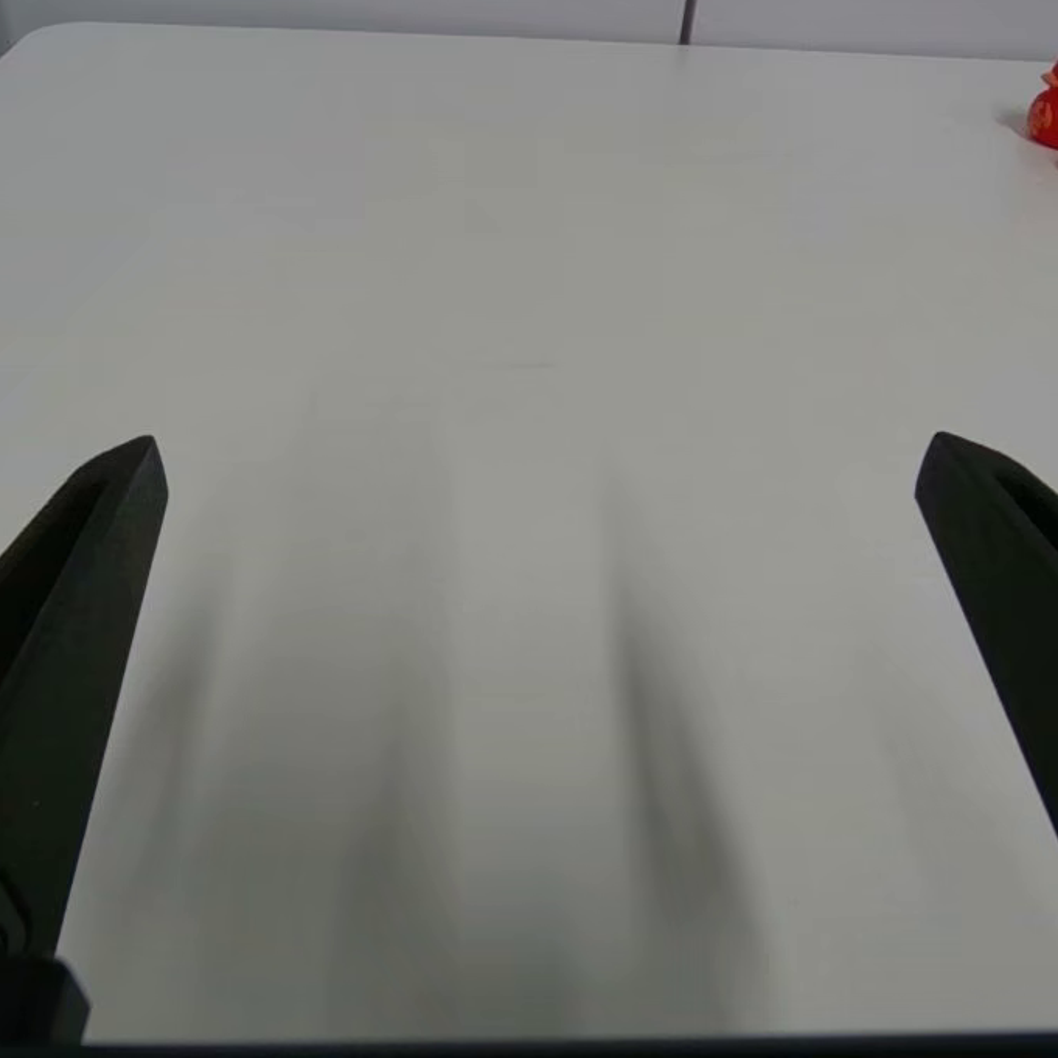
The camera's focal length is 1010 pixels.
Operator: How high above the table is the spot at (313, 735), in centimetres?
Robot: ~0 cm.
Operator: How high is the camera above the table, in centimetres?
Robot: ~18 cm.
